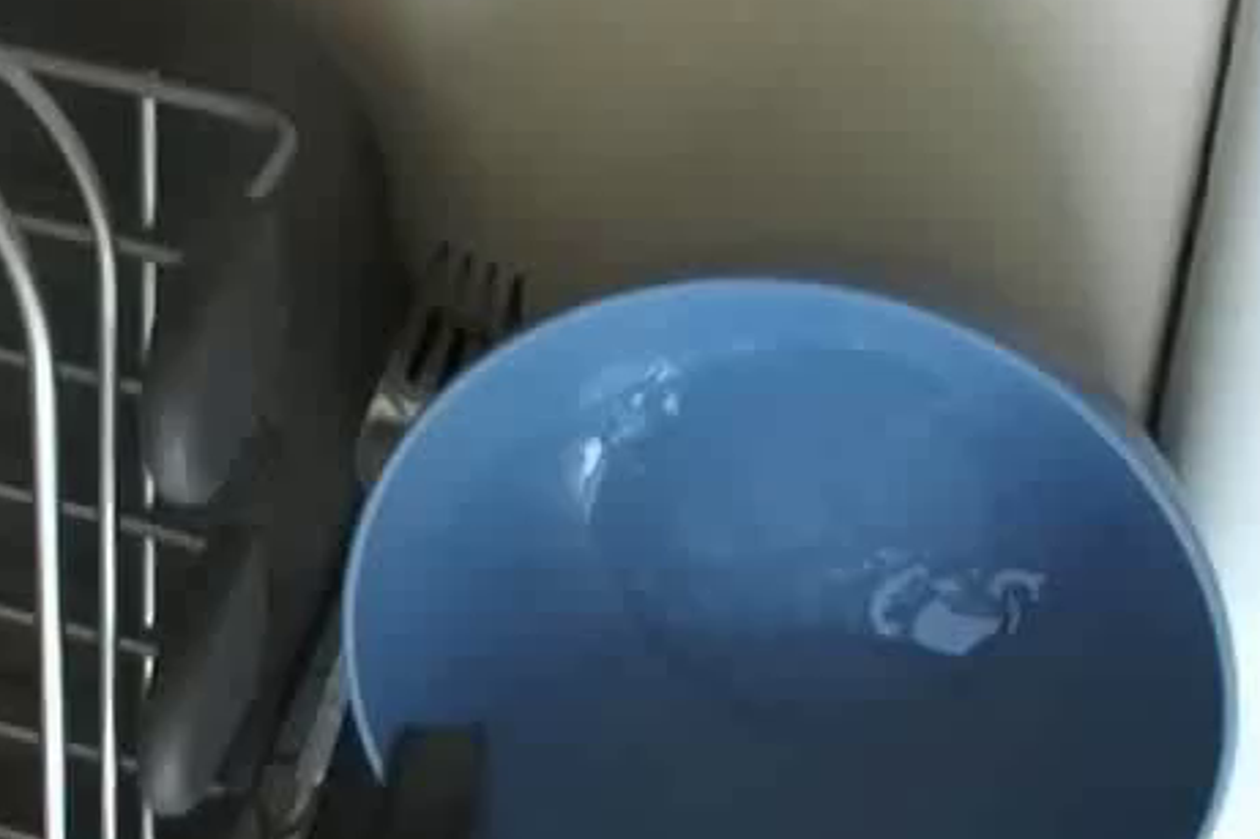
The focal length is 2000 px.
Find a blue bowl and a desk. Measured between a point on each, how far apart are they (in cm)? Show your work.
Blue bowl: pixel (807, 657), depth ~ 44.7 cm
Desk: pixel (752, 56), depth ~ 38.6 cm
Difference across the image ~ 12.0 cm
Depth difference = 44.7 - 38.6 = 6.1 cm
Distance = sqrt(difference across the image**2 + depth difference**2) = sqrt(12.0**2 + 6.1**2) = 13.5 cm
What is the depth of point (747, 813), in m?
0.445
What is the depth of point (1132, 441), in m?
0.334
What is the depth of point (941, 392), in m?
0.406
